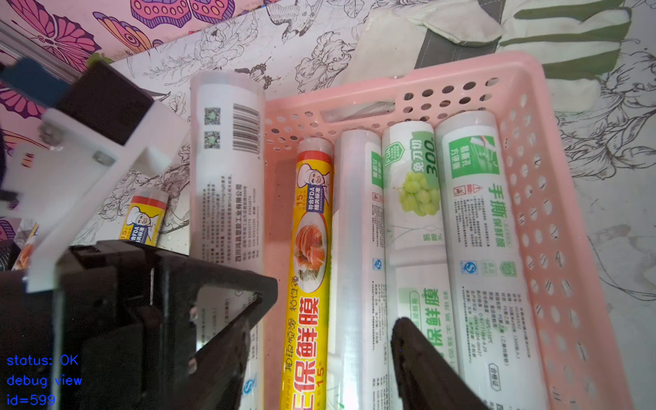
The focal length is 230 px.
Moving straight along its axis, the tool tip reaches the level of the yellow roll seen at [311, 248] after 109 millimetres.
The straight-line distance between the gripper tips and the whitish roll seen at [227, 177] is 91 millimetres.
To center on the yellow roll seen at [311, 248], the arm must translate left.
